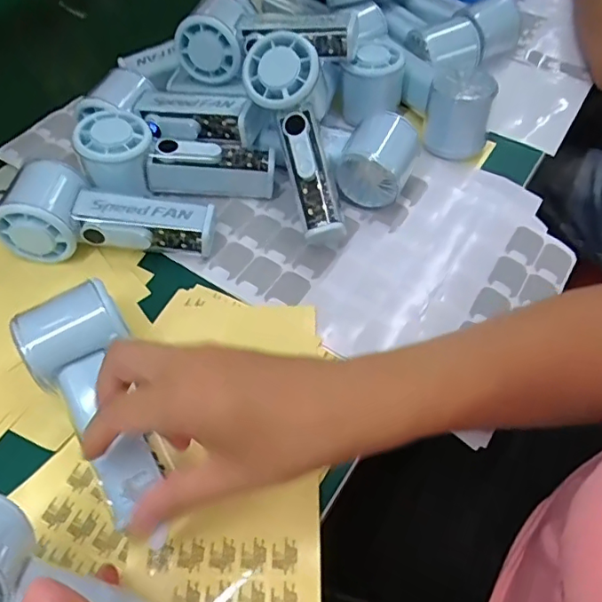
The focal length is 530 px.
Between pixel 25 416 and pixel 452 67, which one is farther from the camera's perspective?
pixel 452 67

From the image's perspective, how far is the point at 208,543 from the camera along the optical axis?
0.966 ft

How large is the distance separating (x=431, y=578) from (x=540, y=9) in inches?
24.97

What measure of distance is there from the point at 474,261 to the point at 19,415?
0.34 meters

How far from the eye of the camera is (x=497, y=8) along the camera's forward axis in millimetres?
526

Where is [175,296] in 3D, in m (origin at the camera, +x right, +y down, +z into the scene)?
(-0.092, -0.004, 0.390)

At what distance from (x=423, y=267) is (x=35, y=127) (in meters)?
0.38

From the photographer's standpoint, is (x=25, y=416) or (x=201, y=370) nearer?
(x=201, y=370)

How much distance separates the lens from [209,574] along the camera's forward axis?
28.5cm

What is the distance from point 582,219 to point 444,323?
1.465ft

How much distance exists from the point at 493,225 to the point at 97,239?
311mm

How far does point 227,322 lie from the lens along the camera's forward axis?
38.2cm

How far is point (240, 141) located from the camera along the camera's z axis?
0.44 m

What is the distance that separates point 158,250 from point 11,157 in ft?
0.61

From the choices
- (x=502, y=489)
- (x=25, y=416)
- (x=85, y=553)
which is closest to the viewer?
(x=85, y=553)

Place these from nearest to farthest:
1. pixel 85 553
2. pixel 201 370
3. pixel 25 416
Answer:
pixel 201 370
pixel 85 553
pixel 25 416

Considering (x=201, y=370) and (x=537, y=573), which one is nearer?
(x=201, y=370)

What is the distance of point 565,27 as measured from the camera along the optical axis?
0.59 metres

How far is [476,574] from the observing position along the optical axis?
0.47 metres

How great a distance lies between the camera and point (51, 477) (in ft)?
1.03

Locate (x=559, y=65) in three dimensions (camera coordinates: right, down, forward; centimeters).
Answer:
(27.9, -25.4, 57.6)

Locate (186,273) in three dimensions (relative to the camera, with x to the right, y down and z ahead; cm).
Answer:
(-8.7, -2.1, 40.8)

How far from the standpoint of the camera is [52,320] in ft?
1.04
